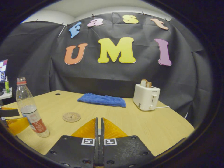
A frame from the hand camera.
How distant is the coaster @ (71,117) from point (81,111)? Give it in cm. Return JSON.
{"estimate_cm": 8.7}
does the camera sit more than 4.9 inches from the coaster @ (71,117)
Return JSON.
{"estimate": true}
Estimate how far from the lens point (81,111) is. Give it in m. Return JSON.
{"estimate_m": 0.368}
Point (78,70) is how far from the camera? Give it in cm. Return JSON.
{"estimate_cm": 71.4}
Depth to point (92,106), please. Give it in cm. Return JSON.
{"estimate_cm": 44.7}
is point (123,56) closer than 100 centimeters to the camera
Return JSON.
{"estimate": true}
